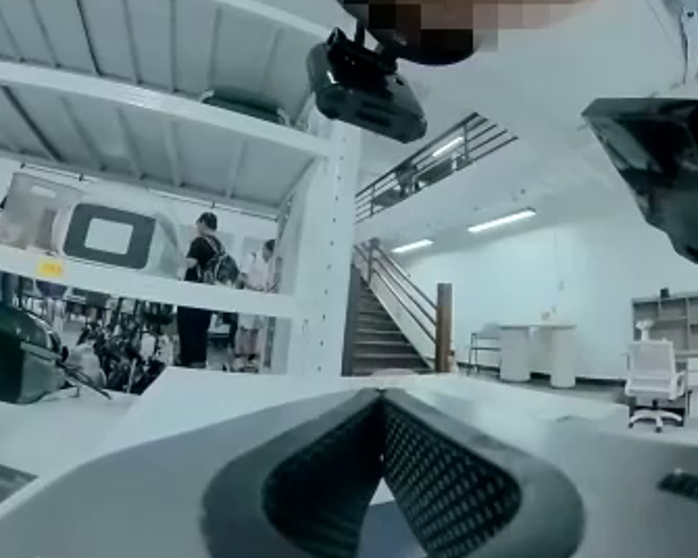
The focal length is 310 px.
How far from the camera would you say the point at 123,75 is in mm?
1005

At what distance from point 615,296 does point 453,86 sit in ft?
9.965

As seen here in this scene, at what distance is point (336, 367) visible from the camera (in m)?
0.729

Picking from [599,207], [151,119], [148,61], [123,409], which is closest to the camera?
[151,119]

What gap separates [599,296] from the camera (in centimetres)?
309.6

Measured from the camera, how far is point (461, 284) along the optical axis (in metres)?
5.041

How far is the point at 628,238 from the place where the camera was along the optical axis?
9.221ft

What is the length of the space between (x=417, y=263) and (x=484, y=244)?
62.74 inches

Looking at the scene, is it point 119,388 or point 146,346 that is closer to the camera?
point 119,388

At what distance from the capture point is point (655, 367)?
6.890 ft

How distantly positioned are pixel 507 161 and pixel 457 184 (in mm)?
817

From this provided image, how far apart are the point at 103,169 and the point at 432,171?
4616 millimetres

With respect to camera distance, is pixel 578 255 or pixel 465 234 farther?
pixel 465 234

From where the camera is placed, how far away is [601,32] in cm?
128.6

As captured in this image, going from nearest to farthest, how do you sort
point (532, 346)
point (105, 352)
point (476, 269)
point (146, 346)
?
point (105, 352), point (146, 346), point (532, 346), point (476, 269)

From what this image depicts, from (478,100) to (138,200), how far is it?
219.5 centimetres

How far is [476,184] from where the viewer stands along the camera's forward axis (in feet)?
12.392

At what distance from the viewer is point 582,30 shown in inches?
52.15

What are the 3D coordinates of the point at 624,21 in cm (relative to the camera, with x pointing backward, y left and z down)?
(-114.5, -172.7, -159.1)

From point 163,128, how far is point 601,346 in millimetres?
4280

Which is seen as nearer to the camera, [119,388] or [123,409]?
[123,409]

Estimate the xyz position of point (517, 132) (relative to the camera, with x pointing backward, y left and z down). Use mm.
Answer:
(-2210, -1403, -1209)

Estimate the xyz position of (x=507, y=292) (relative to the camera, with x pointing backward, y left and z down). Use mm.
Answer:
(-4284, -2313, 239)
